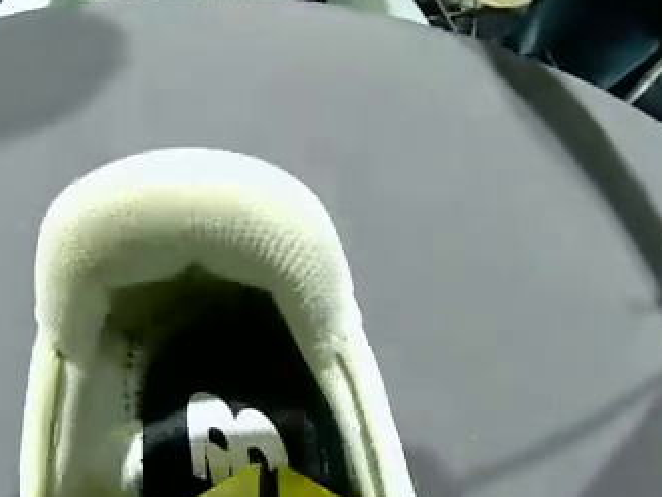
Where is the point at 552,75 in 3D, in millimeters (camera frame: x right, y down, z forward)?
(227, -183, 369)

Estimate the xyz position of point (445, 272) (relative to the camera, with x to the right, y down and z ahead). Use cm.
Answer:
(5.7, 1.1, 20.7)

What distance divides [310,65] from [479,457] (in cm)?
23.9

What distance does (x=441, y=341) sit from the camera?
18.8cm

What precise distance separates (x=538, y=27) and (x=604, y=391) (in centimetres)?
111.5

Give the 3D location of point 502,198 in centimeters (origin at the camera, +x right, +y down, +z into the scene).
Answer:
(10.5, -3.3, 24.7)

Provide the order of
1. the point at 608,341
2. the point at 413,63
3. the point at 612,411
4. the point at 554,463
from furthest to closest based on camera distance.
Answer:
the point at 413,63 > the point at 608,341 > the point at 612,411 > the point at 554,463

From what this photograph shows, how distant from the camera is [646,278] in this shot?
0.897 feet

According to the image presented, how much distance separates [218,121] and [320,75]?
78mm

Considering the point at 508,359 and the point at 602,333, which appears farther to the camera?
the point at 602,333

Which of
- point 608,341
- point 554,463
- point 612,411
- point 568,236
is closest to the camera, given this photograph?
point 554,463

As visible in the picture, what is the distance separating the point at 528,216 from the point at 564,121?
150 millimetres

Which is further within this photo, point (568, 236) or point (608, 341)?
point (568, 236)

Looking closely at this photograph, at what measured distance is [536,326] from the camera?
0.210 metres

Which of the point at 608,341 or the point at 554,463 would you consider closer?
the point at 554,463

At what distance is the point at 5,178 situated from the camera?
0.534 ft

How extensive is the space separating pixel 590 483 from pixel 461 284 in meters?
0.137

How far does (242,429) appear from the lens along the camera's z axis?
12.2cm

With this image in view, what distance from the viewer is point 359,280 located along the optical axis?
19.1 cm

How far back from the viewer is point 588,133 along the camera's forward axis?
1.106 feet

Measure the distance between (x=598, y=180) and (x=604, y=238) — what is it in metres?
0.064

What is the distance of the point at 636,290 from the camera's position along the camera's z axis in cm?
26.1

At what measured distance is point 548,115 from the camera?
1.054 ft
